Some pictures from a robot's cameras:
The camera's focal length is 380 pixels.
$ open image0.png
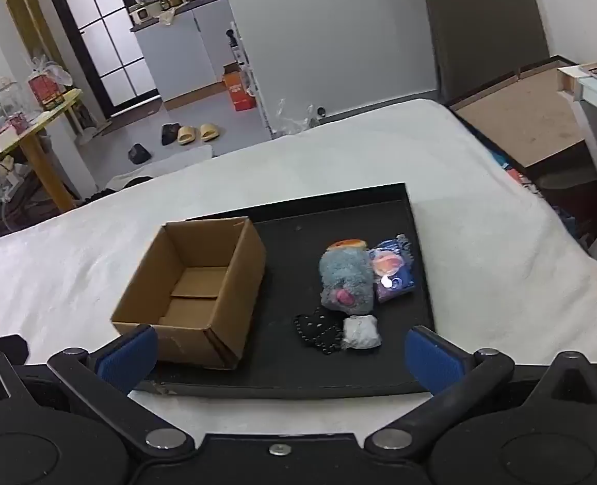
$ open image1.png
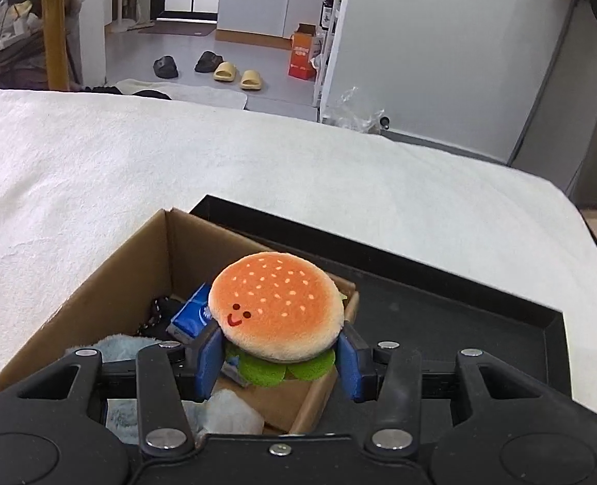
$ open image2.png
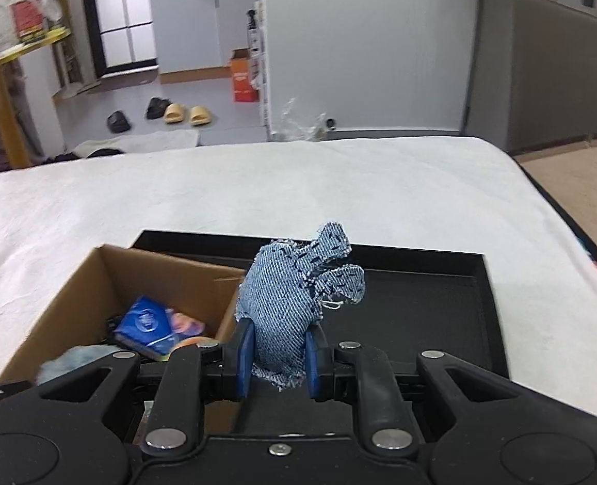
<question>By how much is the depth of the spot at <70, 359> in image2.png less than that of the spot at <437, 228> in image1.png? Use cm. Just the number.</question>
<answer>21.8</answer>
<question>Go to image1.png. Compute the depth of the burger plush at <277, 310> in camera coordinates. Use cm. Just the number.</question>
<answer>12.1</answer>
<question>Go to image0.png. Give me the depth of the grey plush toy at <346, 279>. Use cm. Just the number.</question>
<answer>42.0</answer>
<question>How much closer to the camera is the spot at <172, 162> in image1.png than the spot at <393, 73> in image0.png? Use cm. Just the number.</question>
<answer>119.4</answer>
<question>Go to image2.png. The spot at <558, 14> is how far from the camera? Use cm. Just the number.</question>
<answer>57.0</answer>
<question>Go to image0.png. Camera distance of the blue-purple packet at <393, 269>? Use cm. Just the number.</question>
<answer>46.5</answer>
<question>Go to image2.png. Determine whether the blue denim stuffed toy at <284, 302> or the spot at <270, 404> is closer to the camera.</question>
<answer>blue denim stuffed toy at <284, 302></answer>
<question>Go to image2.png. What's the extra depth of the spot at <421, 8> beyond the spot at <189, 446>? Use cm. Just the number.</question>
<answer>118.7</answer>
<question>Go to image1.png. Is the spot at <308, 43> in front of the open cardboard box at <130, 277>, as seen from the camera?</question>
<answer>no</answer>
